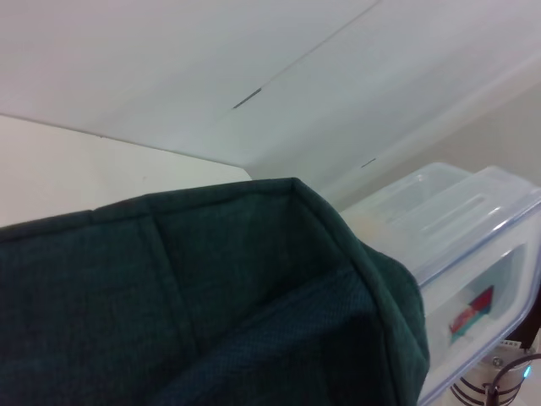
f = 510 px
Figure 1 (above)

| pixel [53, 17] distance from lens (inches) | 14.1 |
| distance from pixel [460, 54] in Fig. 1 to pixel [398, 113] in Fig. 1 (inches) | 6.7 |
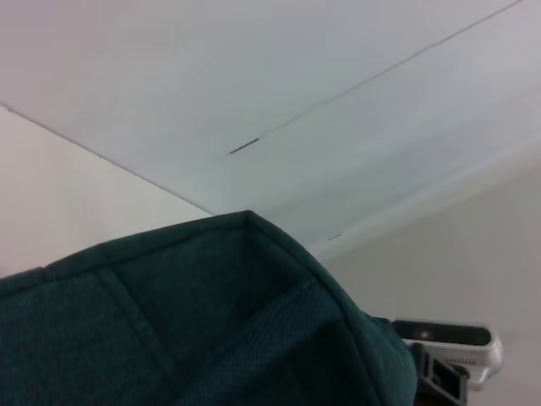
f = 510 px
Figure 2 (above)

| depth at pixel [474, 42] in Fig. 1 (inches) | 31.2 |
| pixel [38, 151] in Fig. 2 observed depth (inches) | 17.1 |
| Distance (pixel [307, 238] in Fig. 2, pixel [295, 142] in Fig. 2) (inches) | 20.4 |
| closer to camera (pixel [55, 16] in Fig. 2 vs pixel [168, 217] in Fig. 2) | pixel [55, 16] in Fig. 2 |
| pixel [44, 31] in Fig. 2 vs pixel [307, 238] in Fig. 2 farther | pixel [307, 238] in Fig. 2 |
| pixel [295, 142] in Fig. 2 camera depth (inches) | 26.9 |
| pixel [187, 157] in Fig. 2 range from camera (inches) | 24.2 |
